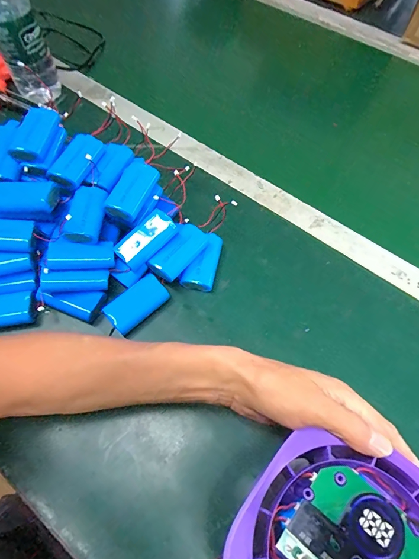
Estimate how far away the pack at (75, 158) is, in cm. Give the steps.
Edges: (95, 137), (58, 184)
Actual size ~ 6.8 cm
Apparent size = sqrt((95 - 58)**2 + (184 - 137)**2) = 60 px
Focal length ~ 340 px
Distance from the camera = focal length * actual size / apparent size = 340 * 6.8 / 60 = 38.5 cm
